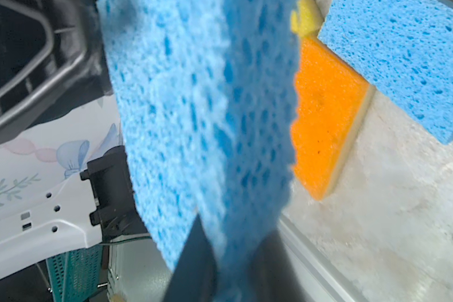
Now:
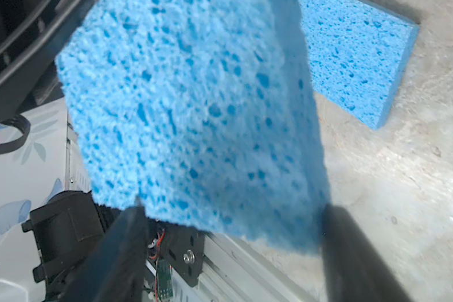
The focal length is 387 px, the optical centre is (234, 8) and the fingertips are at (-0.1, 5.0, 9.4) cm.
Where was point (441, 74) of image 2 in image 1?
out of view
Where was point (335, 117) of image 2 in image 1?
[398, 121]
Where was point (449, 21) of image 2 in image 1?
out of view
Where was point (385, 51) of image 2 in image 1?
out of view
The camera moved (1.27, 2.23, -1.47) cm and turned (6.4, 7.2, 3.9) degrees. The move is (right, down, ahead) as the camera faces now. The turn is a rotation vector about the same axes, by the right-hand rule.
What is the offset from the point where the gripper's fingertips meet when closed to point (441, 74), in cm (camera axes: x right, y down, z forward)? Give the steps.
Match in image 1: out of view, so can't triangulate
Depth ~ 24.9 cm
Right of the camera ~ 13.4 cm
Down from the camera ~ 4.0 cm
Offset = (right, down, depth) - fingertips = (13.4, 4.0, 24.9) - (-0.1, 5.0, 9.4) = (13.5, -1.0, 15.5) cm
If I closed now, would that point be between the fingertips? no
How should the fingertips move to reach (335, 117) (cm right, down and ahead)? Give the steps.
Match in image 1: (398, 121)
Lens distortion: small
With the camera's turn undone = (398, 121) rotated by (-6.4, -7.2, -3.9) degrees = (357, 153)
Disparity in y = 153 - 117 = 36 px
Pixels from centre = 153 - 8 = 145 px
Depth = (focal length * move down - pixels from centre * move ahead) / disparity = (387 * 2.23 - 145 * (-1.47)) / 36 = (863.01 - (-213.15)) / 36 = 1076.16 / 36 = 29.9 cm
Right of the camera ~ 7.9 cm
Down from the camera ~ 8.0 cm
Offset = (right, down, depth) - fingertips = (7.9, 8.0, 29.9) - (-0.1, 5.0, 9.4) = (8.0, 3.0, 20.5) cm
If I closed now, would that point be between the fingertips? no
